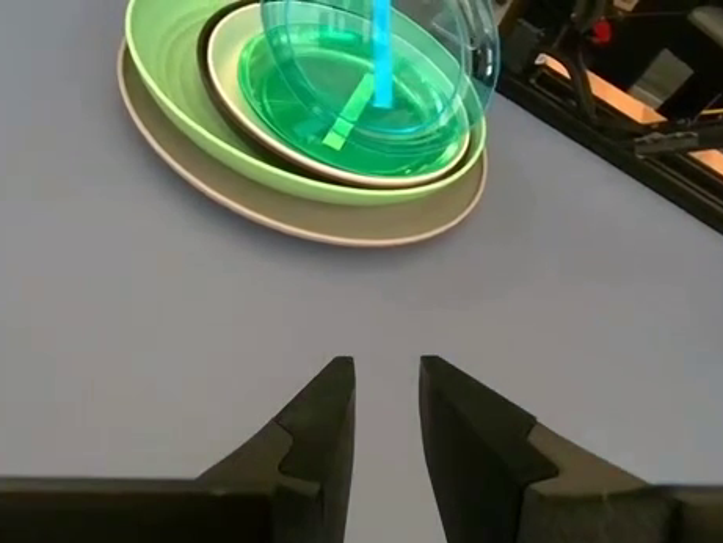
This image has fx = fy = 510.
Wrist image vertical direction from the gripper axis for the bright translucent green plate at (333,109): up
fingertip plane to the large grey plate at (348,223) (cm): 20.1
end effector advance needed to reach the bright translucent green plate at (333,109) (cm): 27.5
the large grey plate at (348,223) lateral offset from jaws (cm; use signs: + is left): 0.4
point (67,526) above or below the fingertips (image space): below
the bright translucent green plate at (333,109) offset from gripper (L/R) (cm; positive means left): 1.4
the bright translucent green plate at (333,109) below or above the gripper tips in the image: above
